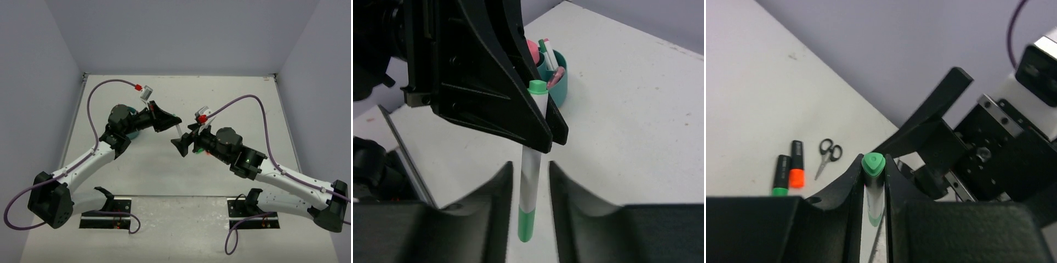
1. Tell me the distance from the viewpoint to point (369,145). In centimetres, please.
approx. 37.9 cm
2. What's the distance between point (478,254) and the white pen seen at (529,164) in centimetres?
approx. 7.8 cm
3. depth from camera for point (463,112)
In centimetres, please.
approx. 14.1 cm
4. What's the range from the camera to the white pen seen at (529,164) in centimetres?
approx. 13.7 cm
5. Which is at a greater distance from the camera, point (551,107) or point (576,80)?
point (576,80)
